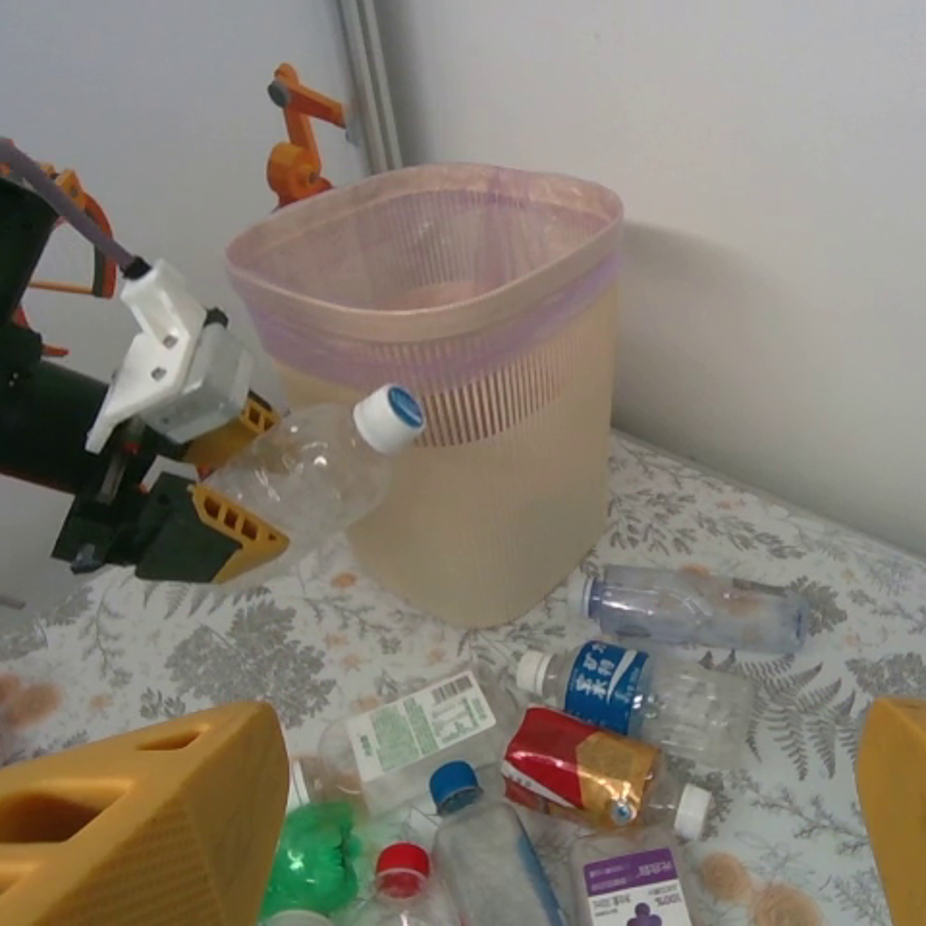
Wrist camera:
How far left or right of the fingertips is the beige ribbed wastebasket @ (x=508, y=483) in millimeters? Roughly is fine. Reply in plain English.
The left/right gap between the gripper fingers and the beige ribbed wastebasket measures 42 mm left.
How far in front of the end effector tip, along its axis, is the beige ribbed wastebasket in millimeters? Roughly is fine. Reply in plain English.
Depth-wise, along the approach, the beige ribbed wastebasket lies in front of the fingers by 409 mm.
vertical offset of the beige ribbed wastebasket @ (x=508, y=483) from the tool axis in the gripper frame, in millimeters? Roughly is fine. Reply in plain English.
For the arm to point straight at the beige ribbed wastebasket @ (x=508, y=483), its up/down shift in gripper coordinates is 181 mm down.
